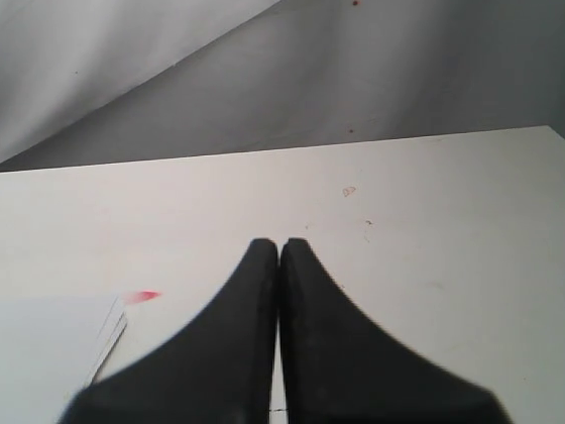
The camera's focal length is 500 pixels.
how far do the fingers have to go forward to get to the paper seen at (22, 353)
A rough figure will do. 22 cm
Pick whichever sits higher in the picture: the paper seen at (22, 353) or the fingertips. The fingertips
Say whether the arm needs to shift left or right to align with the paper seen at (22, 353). Left
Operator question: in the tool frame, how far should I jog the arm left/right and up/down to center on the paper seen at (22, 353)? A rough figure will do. 20 cm left; 21 cm down
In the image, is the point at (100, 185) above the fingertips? Yes
